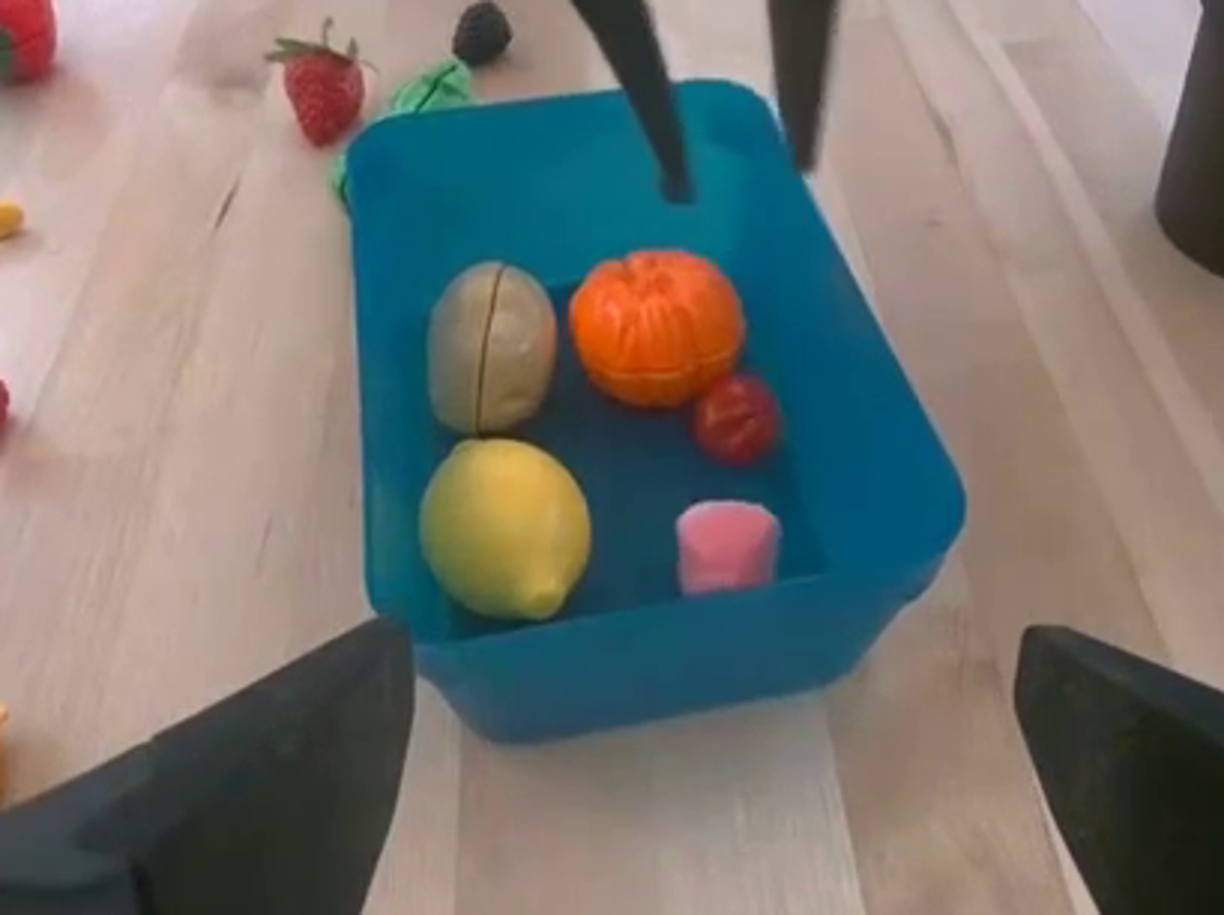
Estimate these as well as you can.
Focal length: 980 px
Is the tomato seen at 737,417 less broad than 4.5 centimetres? Answer in JSON.

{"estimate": true}

If the lemon seen at 504,506 stays put, which way does the tomato seen at 737,417 go to reach it, right or left? Answer in JSON.

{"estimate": "left"}

